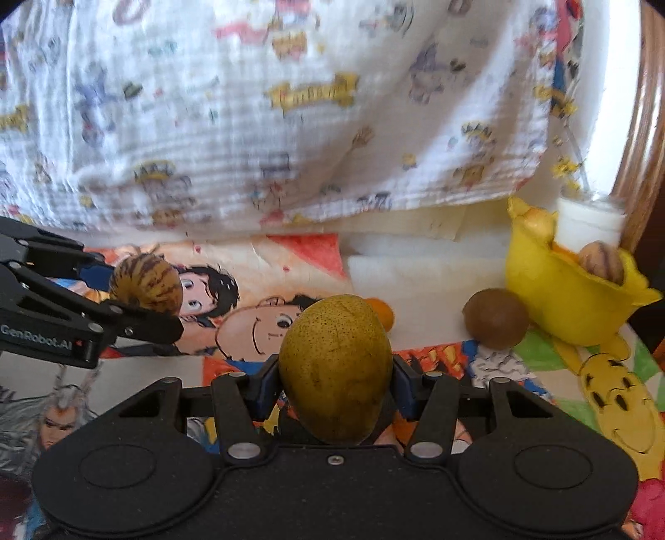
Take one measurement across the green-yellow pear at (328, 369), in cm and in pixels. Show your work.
Real span ≈ 4.4 cm
Edge pixels: (279, 369), (392, 369)
Apparent span = 392 - 279 = 113 px
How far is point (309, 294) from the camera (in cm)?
28.5
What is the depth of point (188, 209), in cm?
24.4
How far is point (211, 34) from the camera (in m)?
0.155
